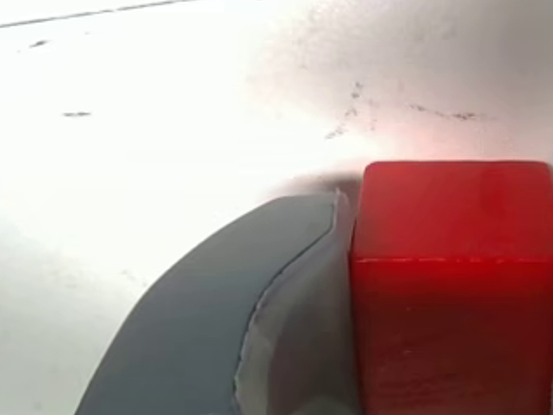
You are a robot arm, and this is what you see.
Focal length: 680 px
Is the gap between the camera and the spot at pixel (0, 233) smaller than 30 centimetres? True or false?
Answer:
true
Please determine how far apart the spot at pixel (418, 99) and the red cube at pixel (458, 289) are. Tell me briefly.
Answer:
I'd say 4.7 centimetres.
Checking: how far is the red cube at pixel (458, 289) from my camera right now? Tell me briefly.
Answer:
It's 11.3 centimetres away.
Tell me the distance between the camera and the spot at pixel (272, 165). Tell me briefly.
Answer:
Depth: 15.7 centimetres.
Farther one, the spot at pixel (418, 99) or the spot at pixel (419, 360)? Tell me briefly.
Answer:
I think the spot at pixel (418, 99).
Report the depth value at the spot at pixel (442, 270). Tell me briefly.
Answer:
Close to 11.2 centimetres.
